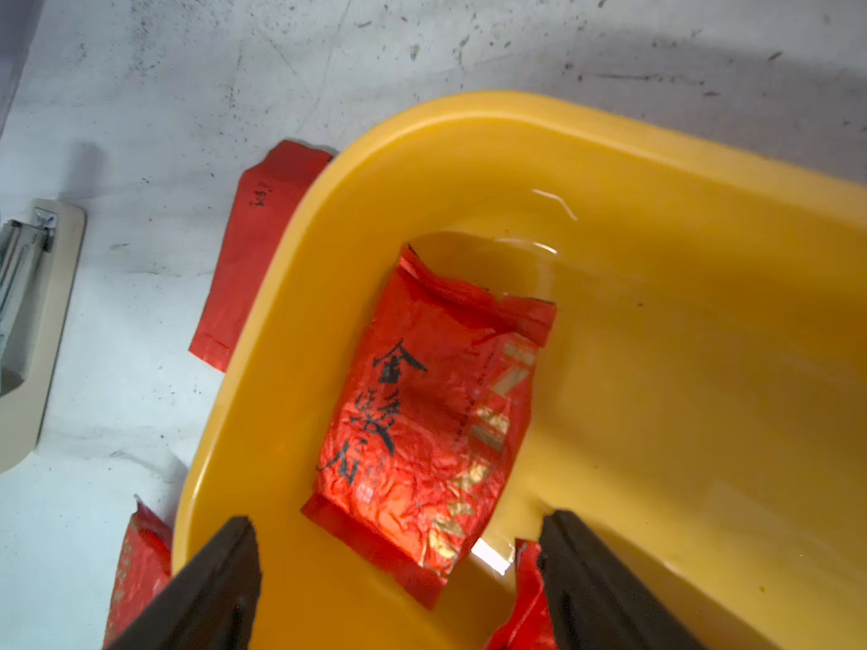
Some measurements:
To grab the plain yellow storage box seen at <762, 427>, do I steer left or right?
Right.

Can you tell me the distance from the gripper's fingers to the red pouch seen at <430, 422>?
0.041 m.

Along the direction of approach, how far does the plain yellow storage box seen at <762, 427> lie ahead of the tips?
0.025 m.

